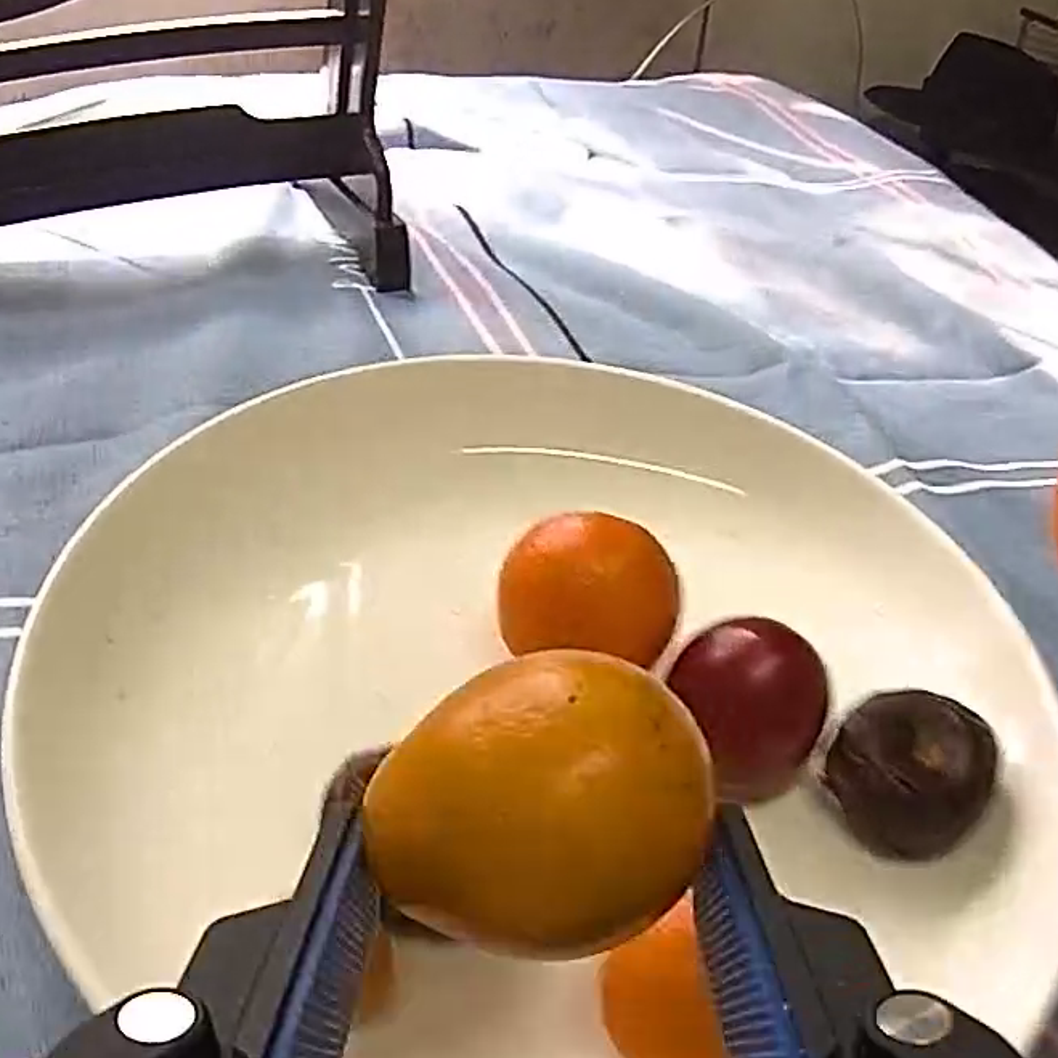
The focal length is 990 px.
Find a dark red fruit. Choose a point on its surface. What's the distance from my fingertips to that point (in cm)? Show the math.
Where the fingertips would meet: at (529, 845), depth ≈ 13.1 cm
Dark red fruit: at (750, 691), depth ≈ 21.8 cm
Forward = object depth − fingertip depth = 21.8 − 13.1 = 8.7 cm
Right of the fingertips ≈ 5.0 cm
Down from the fingertips ≈ -1.2 cm
Straight-line distance = √(forward² + right² + down²) = √(8.7² + 5.0² + (-1.2)²) = 10.1 cm
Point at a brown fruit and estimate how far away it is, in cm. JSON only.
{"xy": [911, 776], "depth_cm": 21.7}
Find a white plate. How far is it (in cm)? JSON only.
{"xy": [223, 660], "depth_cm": 24.1}
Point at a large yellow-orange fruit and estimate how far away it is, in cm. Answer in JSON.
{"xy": [540, 801], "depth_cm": 10.0}
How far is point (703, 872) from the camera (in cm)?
11.3
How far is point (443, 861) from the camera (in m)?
0.103
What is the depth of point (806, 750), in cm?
22.5
